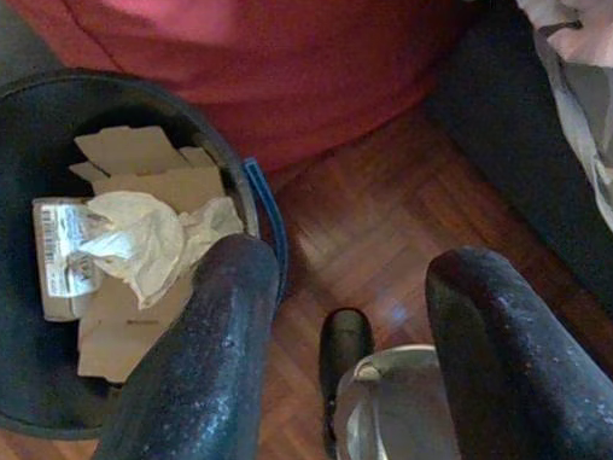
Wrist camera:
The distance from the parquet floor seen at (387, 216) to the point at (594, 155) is 29.1 centimeters.
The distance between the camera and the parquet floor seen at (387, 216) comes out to 66.7 centimeters.
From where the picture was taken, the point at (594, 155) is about 41.6 centimeters away.
